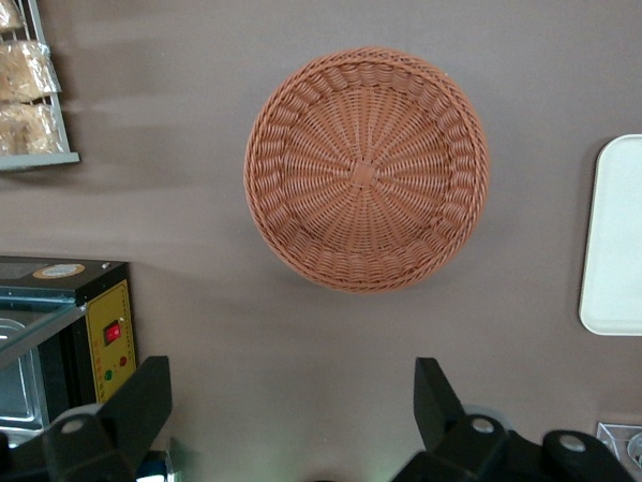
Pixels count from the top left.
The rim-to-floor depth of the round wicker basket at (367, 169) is 4.6cm.
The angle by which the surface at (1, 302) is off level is 7 degrees.
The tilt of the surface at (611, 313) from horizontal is 1 degree.
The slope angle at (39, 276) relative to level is 90 degrees.
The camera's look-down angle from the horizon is 74 degrees.
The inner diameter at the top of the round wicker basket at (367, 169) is 27.4cm.
